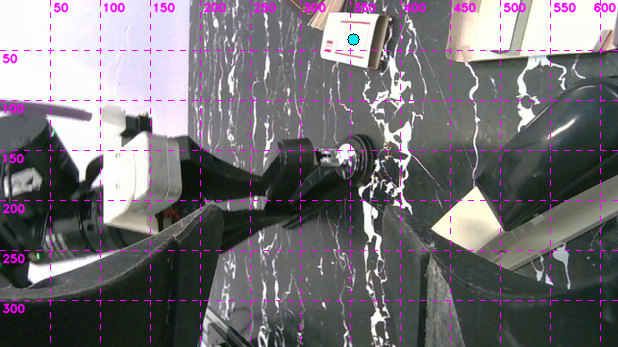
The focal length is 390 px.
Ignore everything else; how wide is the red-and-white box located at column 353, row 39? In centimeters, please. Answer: approximately 3.8 cm
